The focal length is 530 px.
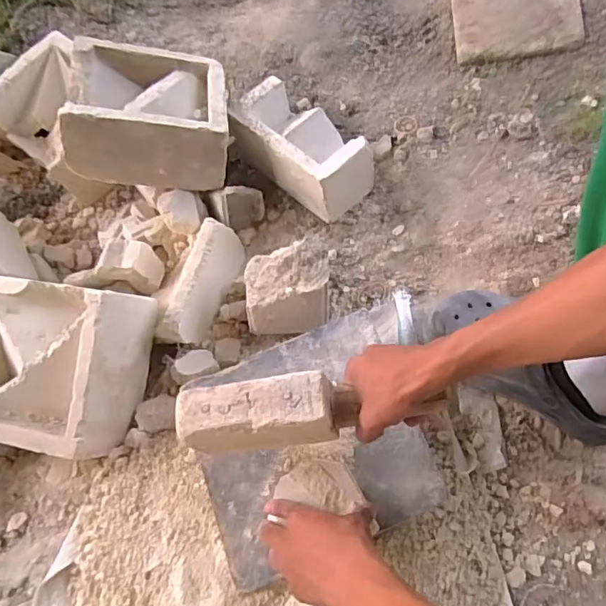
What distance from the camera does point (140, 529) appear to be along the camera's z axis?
0.619 metres

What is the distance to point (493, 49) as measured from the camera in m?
0.840

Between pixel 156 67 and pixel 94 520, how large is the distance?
2.041 ft

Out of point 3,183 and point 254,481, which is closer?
point 254,481

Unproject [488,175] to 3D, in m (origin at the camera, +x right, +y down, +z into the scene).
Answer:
(0.283, -0.192, 0.786)

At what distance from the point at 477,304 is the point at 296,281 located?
0.224 metres

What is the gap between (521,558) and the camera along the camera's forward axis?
21.93 inches

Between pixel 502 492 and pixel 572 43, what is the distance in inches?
27.03

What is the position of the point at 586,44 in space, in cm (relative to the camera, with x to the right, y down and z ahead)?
(44.5, -40.2, 80.0)

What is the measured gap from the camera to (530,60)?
2.728ft

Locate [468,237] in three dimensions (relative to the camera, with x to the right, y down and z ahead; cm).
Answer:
(24.2, -9.4, 74.8)

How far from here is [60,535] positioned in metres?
0.668

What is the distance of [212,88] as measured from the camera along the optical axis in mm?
808

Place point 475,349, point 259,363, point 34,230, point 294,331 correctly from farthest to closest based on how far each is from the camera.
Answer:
1. point 34,230
2. point 294,331
3. point 259,363
4. point 475,349

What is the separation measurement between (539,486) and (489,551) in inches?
3.76

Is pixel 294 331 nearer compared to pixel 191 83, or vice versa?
pixel 294 331

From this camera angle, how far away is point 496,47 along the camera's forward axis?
0.839 meters

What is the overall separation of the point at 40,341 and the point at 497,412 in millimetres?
558

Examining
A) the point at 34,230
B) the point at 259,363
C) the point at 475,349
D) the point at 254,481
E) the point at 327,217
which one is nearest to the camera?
the point at 475,349

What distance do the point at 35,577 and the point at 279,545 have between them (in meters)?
0.346

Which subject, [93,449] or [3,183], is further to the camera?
[3,183]

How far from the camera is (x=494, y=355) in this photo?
1.338 ft

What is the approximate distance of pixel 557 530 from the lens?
564 millimetres
